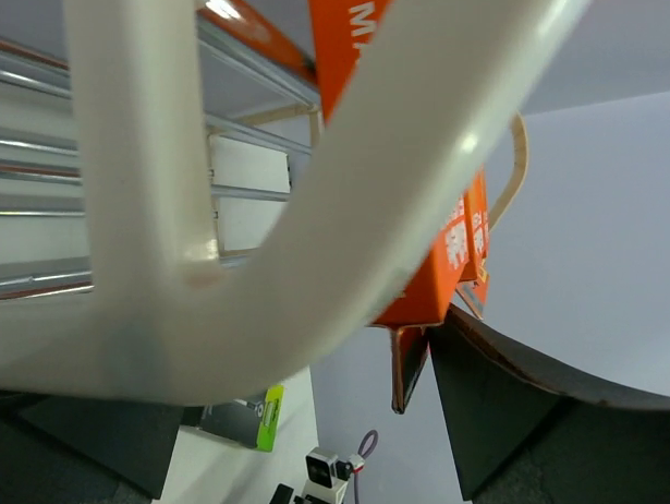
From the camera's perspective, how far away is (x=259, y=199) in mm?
744

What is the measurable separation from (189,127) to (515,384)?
0.073 m

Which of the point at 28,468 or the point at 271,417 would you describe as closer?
the point at 28,468

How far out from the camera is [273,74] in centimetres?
40.6

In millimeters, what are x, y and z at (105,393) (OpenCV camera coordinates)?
(-35, 21, 63)

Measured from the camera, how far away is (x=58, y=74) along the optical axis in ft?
1.162

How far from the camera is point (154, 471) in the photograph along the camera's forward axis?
107 millimetres

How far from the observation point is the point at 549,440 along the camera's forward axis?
68 millimetres

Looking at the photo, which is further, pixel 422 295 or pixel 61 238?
pixel 61 238

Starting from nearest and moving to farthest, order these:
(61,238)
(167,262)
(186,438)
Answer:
(167,262)
(61,238)
(186,438)

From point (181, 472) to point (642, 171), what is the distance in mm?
820

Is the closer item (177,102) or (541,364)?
(177,102)

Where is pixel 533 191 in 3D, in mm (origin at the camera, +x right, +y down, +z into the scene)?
(349, -106, 754)

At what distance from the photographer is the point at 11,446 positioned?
59 mm

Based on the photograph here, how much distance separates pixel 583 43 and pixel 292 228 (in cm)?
55.3

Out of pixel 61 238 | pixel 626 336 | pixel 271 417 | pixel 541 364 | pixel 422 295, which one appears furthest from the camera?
pixel 626 336

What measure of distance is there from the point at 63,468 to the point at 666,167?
858mm

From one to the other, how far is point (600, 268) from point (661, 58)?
335mm

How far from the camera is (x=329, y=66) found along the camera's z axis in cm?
10.5

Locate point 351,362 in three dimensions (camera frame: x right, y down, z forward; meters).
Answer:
(0.035, 0.237, 0.917)

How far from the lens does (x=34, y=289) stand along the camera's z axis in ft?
1.249

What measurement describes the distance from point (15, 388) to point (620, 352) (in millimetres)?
869

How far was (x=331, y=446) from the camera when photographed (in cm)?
95.5
